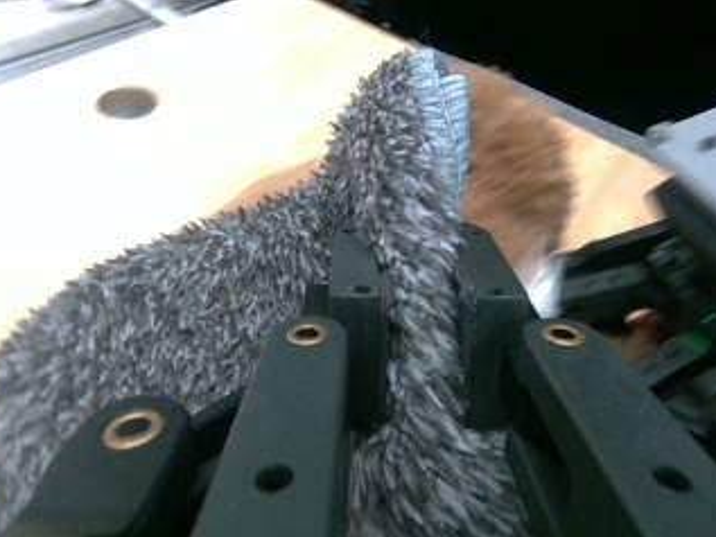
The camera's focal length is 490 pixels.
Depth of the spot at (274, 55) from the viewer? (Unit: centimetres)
I'd estimate 46.3 cm.

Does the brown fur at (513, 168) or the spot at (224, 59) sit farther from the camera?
The spot at (224, 59) sits farther back.

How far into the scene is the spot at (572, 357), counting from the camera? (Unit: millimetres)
It's roughly 69 mm from the lens.

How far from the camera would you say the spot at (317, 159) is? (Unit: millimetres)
Close to 375 mm.

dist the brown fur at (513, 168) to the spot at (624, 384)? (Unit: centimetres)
14.8 cm or so.

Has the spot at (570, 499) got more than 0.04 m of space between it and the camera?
yes

